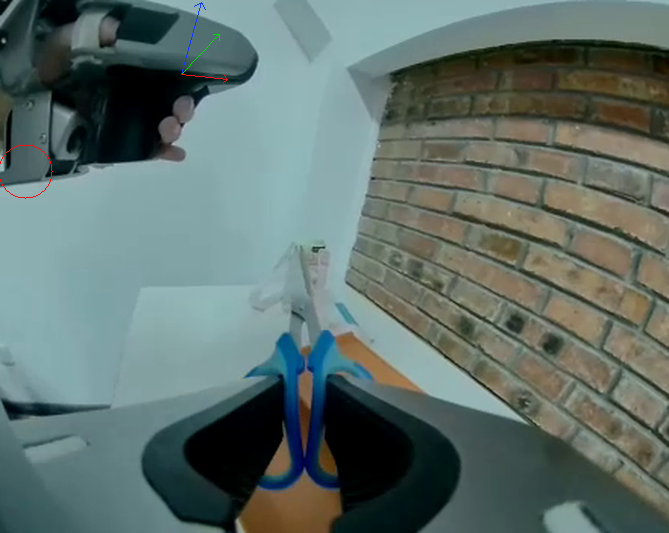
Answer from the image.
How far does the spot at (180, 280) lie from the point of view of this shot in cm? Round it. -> 54
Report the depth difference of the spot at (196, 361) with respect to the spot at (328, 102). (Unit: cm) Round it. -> -24
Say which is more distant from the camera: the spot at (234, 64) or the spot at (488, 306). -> spot at (488, 306)
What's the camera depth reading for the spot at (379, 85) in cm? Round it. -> 59
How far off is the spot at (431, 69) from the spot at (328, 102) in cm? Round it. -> 30
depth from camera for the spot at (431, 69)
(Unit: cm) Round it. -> 48
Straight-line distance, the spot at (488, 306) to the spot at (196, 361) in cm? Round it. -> 54
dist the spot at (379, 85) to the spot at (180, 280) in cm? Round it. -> 82
